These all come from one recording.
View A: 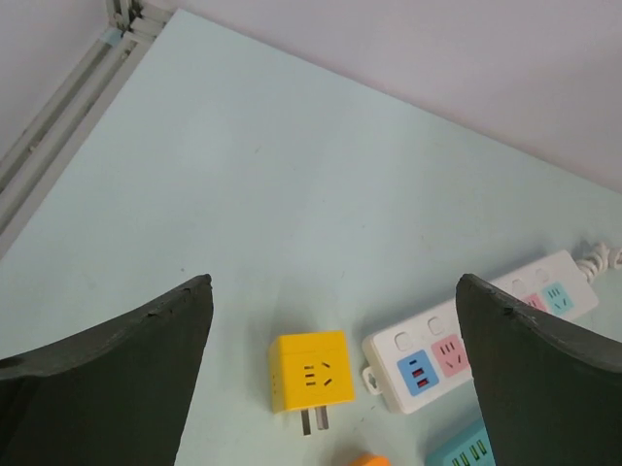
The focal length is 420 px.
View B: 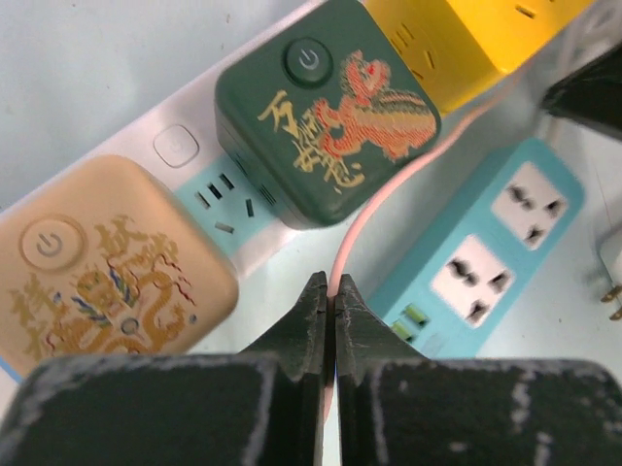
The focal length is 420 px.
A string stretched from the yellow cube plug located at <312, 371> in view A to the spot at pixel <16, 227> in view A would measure 29.4 cm.
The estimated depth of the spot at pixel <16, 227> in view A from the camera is 38.9 cm.
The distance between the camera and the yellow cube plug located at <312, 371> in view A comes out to 33.6 cm.
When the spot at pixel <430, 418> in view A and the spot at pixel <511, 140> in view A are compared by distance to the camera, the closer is the spot at pixel <430, 418> in view A.
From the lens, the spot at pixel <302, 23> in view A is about 53.3 cm away.
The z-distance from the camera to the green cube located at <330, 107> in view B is 12.5 cm.
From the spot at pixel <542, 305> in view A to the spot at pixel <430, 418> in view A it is 18.6 cm.
